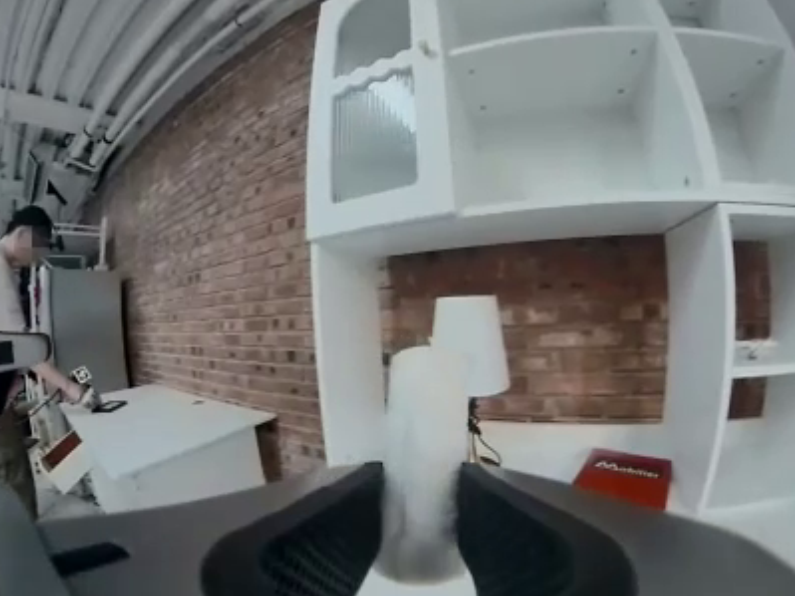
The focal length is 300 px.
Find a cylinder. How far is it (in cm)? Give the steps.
Location: (423, 465)
Edge pixels: (382, 463), (460, 465)
Apparent size = √((460 - 382)² + (465 - 463)²) = 78 px
Physical size ≈ 2.8 cm
Distance from the camera = focal length × physical size / apparent size = 300 × 2.8 / 78 = 10.8 cm
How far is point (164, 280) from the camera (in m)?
1.416
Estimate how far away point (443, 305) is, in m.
0.553
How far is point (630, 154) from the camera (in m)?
0.559
